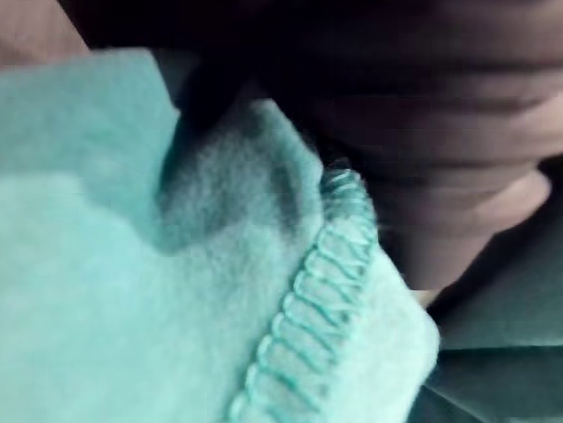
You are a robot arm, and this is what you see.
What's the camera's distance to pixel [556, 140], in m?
0.064 m.
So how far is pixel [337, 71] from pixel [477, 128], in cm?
3.0 cm.
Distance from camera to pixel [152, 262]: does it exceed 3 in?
No.
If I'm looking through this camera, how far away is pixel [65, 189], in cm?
4.7 cm.
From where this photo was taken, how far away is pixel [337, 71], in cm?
6.4 cm.
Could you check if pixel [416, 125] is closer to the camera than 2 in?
No.
